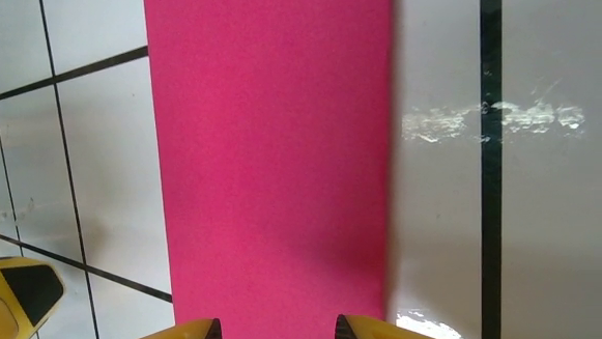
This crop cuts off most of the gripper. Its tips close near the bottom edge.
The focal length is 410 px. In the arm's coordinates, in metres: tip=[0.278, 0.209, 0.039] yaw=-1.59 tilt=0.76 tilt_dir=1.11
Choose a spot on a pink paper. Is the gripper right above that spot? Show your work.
Pink paper: at (268, 26)
Spot straight below the gripper: (345, 295)
Error right in the image ~ -0.023 m
Error up in the image ~ 0.075 m
Image right, in the arm's axes = (cos(yaw), sin(yaw)) = (cos(-1.59), sin(-1.59)) = (-0.019, -1.000)
Image up, in the arm's axes = (-sin(yaw), cos(yaw)) = (1.000, -0.019)
Move = error right * image right + error up * image up = -0.023 * (-0.019, -1.000) + 0.075 * (1.000, -0.019) = (0.075, 0.022) m
Target = tip + move = (0.278, 0.209) + (0.075, 0.022) = (0.353, 0.231) m
Length of the move = sqrt(0.075**2 + 0.022**2) = 0.078 m
Lined up (within 0.02 m)? 0.078 >= 0.02, so no
